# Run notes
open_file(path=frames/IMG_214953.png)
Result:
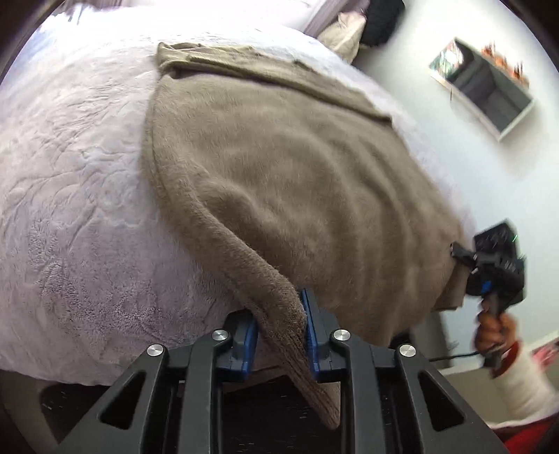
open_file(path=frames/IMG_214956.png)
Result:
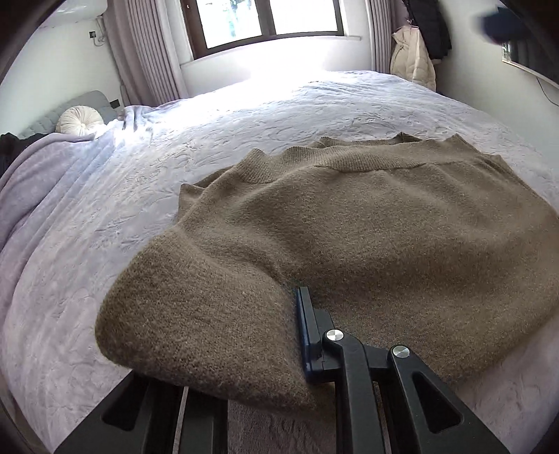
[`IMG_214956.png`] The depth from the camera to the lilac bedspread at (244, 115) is four hundred seventy-five millimetres.
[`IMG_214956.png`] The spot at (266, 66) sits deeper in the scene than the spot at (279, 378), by one thousand two hundred ninety-six millimetres.
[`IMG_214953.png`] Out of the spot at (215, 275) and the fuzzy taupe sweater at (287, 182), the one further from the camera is the fuzzy taupe sweater at (287, 182).
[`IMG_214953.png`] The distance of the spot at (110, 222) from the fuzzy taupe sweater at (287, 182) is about one hundred eighteen millimetres.
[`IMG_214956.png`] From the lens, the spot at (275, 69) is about one thousand three hundred seventy millimetres away.
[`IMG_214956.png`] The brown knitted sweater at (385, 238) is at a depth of one hundred twenty-seven millimetres.
